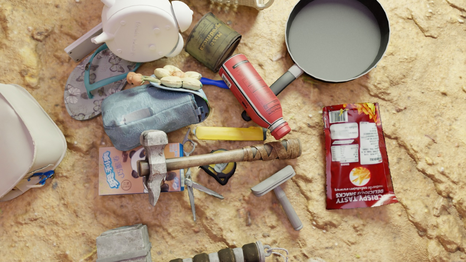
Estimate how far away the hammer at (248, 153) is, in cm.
59.8
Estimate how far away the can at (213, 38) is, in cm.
64.7
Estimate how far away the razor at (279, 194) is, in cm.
64.0
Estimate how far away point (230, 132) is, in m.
0.642
